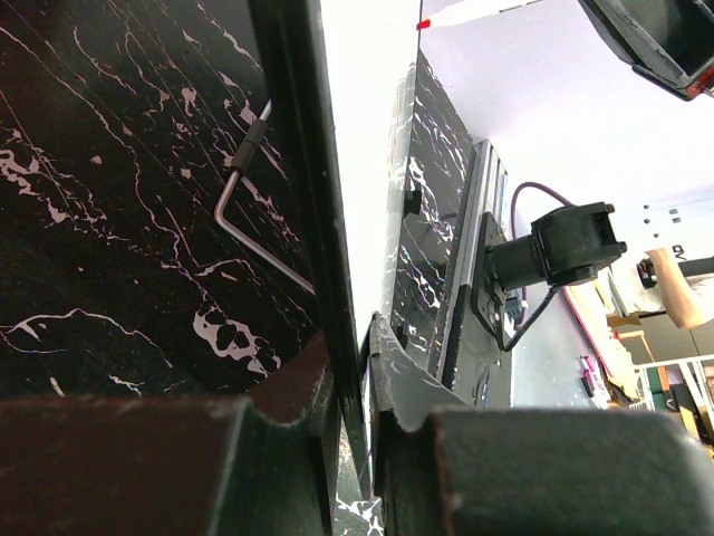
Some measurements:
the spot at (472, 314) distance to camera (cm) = 48.5
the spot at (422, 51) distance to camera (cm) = 69.8
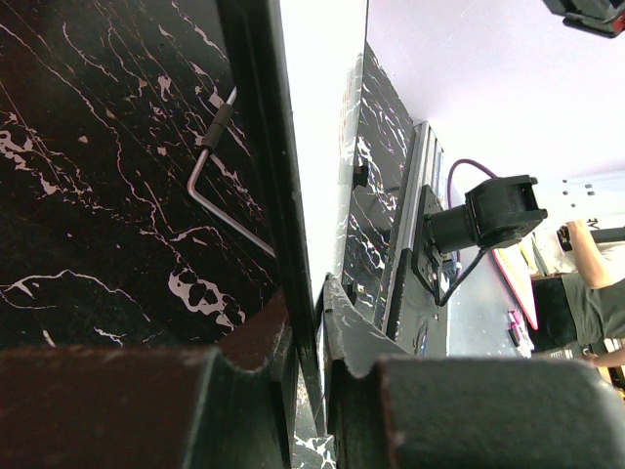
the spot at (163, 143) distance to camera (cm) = 25.5
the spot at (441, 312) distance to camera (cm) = 53.9
